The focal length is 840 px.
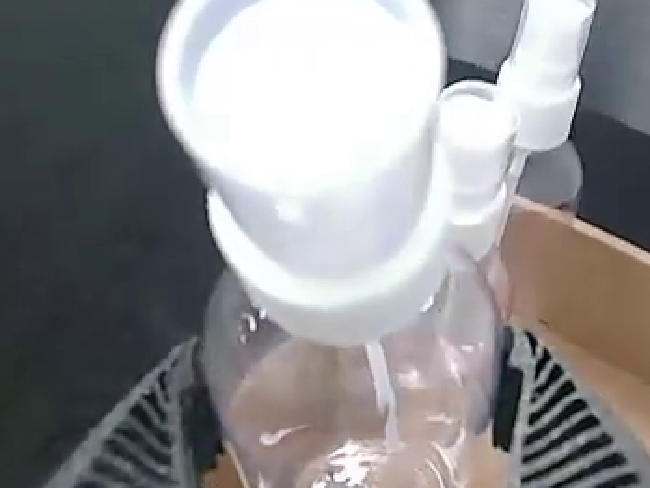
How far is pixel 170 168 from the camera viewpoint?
381mm

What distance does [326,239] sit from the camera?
3.18 inches

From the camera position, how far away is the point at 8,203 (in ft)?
1.192

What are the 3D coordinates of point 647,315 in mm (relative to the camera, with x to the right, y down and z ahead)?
(109, 24, 279)

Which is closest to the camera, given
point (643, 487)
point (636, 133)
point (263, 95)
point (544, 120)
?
point (263, 95)

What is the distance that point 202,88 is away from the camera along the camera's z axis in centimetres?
7.4

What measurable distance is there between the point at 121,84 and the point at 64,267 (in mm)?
120

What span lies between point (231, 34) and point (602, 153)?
1.122 ft

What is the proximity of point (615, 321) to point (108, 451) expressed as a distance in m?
0.224

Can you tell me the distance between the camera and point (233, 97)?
0.073 metres

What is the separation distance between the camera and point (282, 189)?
71mm

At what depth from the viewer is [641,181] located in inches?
14.63

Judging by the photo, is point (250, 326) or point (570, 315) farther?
point (570, 315)

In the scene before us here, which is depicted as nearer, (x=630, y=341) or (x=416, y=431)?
(x=416, y=431)

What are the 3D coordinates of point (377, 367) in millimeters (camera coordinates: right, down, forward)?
(7, 16, 108)

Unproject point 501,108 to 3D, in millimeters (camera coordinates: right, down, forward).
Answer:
(38, -29, 177)

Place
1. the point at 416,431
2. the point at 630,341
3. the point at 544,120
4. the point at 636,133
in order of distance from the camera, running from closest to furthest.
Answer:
the point at 416,431, the point at 544,120, the point at 630,341, the point at 636,133

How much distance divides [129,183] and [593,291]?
7.96 inches

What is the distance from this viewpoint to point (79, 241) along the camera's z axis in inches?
13.74

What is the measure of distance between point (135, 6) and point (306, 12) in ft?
1.380

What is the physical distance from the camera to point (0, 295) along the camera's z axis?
0.329 metres

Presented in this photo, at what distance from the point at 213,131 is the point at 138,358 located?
24.9 centimetres

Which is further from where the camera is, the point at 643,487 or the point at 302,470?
the point at 302,470
